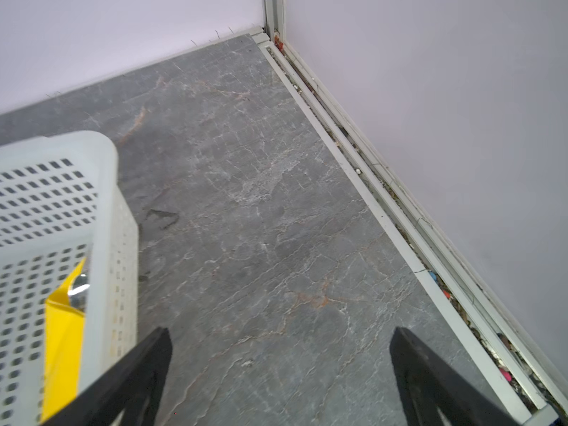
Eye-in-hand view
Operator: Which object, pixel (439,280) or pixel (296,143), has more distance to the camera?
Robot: pixel (296,143)
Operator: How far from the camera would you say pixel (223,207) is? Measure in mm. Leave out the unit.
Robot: 284
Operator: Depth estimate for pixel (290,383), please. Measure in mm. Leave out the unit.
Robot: 215
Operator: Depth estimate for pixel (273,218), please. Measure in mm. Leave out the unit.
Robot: 277
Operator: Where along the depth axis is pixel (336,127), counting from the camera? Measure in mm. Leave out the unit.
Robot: 361
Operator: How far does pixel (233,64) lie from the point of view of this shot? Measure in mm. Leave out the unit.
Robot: 397
